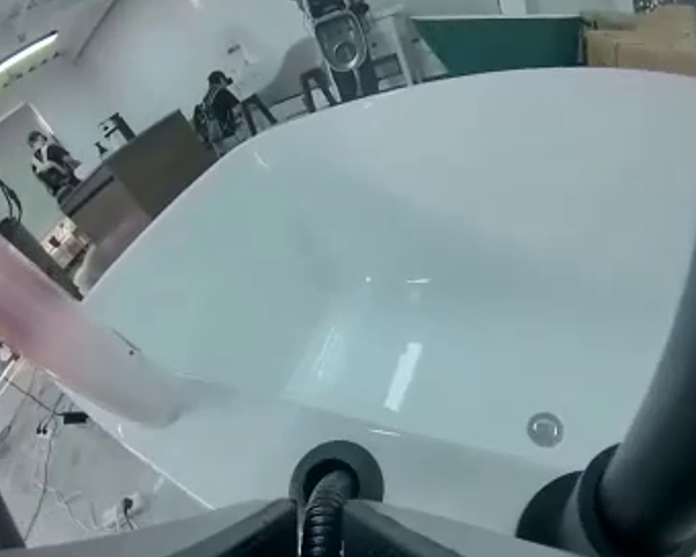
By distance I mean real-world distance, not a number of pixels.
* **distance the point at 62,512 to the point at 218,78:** 4.18 metres
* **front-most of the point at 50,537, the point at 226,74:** the point at 50,537
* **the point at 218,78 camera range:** 3.31 metres
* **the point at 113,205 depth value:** 1.19 metres
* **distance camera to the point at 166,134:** 1.23 metres
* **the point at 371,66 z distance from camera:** 2.61 metres
